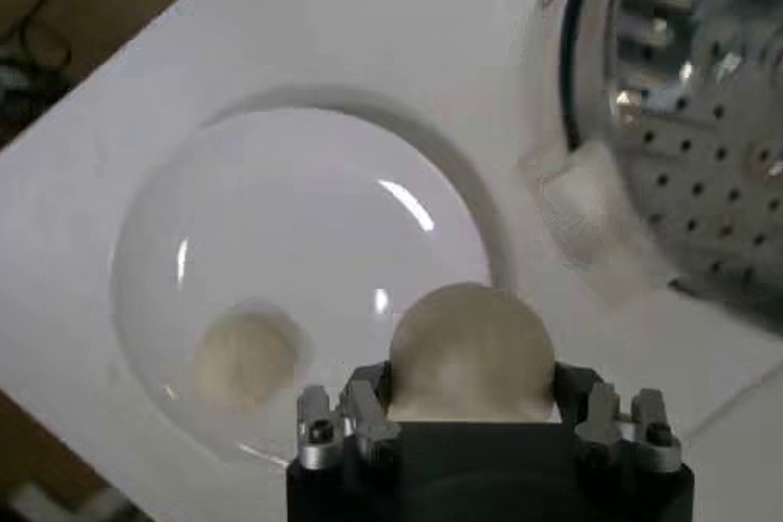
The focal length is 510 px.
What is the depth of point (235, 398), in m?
0.433
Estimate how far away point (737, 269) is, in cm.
33.2
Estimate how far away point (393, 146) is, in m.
0.408
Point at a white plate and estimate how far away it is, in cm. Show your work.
Location: (299, 221)
Edges: (143, 383), (411, 147)
Size in pixels = √((411 − 143)² + (383 − 147)²) = 357 px
Physical size ≈ 31.0 cm
Depth = focal length × physical size ÷ size in pixels = 510 × 31.0 ÷ 357 = 44.3 cm
